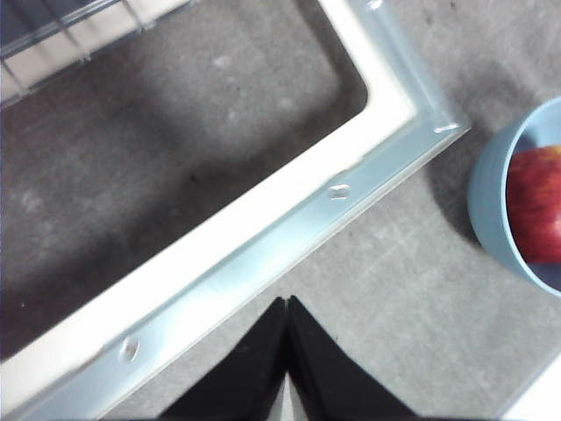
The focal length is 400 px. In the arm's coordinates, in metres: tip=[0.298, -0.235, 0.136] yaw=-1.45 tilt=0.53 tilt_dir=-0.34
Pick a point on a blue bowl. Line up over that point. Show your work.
Blue bowl: pixel (538, 129)
Going straight down, the gripper lands at: (253, 288)
Offset right in the image ~ 0.196 m
Offset up in the image ~ 0.098 m
Image right, in the arm's axes = (cos(yaw), sin(yaw)) = (cos(-1.45), sin(-1.45)) = (0.121, -0.993)
Image up, in the arm's axes = (-sin(yaw), cos(yaw)) = (0.993, 0.121)
Move = offset right * image right + offset up * image up = 0.196 * (0.121, -0.993) + 0.098 * (0.993, 0.121) = (0.121, -0.183) m
New position = tip + move = (0.298, -0.235) + (0.121, -0.183) = (0.419, -0.418) m
Length of the move = sqrt(0.121**2 + (-0.183)**2) = 0.219 m
Lined up before the move (within 0.02 m)? 0.219 >= 0.02, so no
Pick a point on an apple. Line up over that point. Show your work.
Apple: pixel (535, 168)
Going straight down, the gripper lands at: (253, 288)
Offset right in the image ~ 0.163 m
Offset up in the image ~ 0.064 m
Image right, in the arm's axes = (cos(yaw), sin(yaw)) = (cos(-1.45), sin(-1.45)) = (0.121, -0.993)
Image up, in the arm's axes = (-sin(yaw), cos(yaw)) = (0.993, 0.121)
Move = offset right * image right + offset up * image up = 0.163 * (0.121, -0.993) + 0.064 * (0.993, 0.121) = (0.083, -0.154) m
New position = tip + move = (0.298, -0.235) + (0.083, -0.154) = (0.381, -0.389) m
Length of the move = sqrt(0.083**2 + (-0.154)**2) = 0.175 m
Lined up before the move (within 0.02 m)? 0.175 >= 0.02, so no
